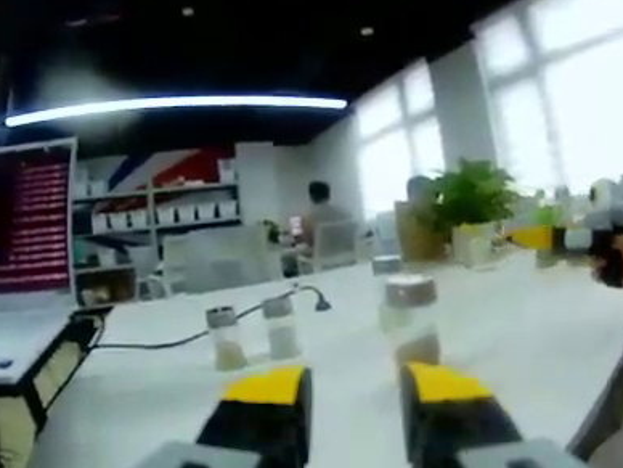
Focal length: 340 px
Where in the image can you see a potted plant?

(471,200)

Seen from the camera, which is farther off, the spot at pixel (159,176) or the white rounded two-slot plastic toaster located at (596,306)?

No white rounded two-slot plastic toaster in view.

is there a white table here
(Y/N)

Y.

